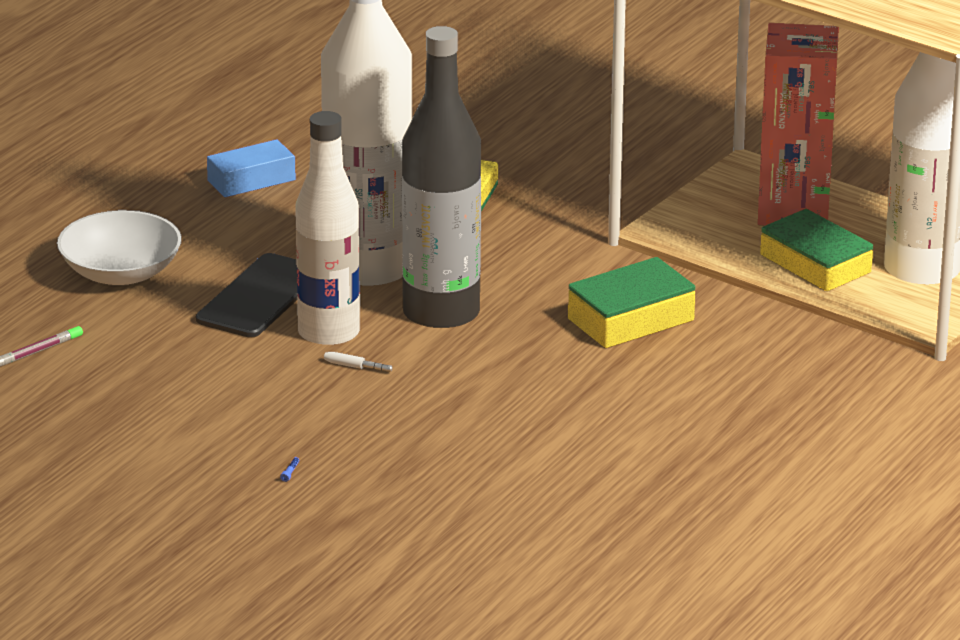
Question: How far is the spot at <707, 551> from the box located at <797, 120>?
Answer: 0.60m

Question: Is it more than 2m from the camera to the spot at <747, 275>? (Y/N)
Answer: Y

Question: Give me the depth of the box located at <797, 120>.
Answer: 4.03m

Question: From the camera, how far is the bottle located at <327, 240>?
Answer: 3.85m

